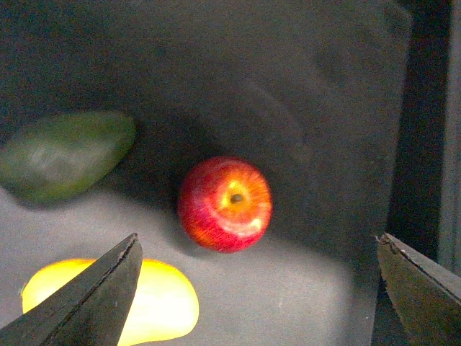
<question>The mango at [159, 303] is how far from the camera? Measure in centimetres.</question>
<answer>The mango at [159, 303] sits about 20 cm away.</answer>
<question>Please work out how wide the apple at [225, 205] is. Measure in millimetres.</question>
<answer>The apple at [225, 205]: about 77 mm.</answer>
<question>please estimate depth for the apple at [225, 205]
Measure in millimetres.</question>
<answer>Roughly 219 mm from the viewpoint.</answer>
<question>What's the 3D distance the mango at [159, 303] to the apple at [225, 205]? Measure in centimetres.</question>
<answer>I'd say 8 cm.</answer>
